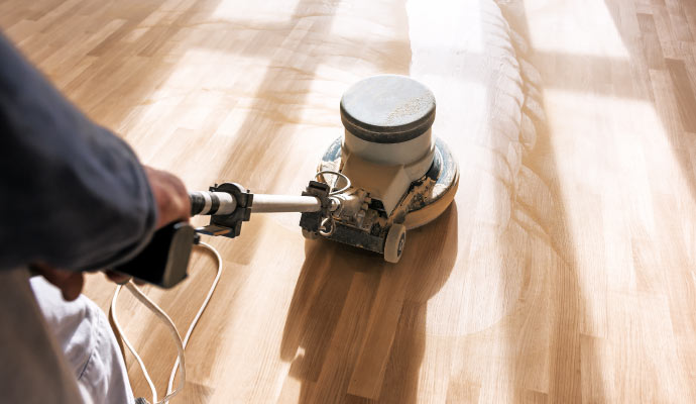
Say the depth of the metal clamp @ (234, 217).
A: 1.6 m B: 3.0 m
A

Between the metal clamp @ (234, 217) and the round metal top cover @ (387, 109), how far is it?
A: 0.5 m B: 0.2 m C: 0.3 m D: 0.7 m
D

Is the separation between the round metal top cover and the camera under 1.5 m?
A: No B: Yes
A

Pixel (16, 116) is how far from the camera?
A: 4.5 m B: 2.1 m C: 1.0 m
C

I'm trying to figure out if pixel (262, 100) or pixel (87, 336) is closer to the camera. Which?
A: pixel (87, 336) B: pixel (262, 100)
A

Compute the depth of pixel (230, 114) in camera coordinates.
A: 1.5 m B: 2.9 m
B

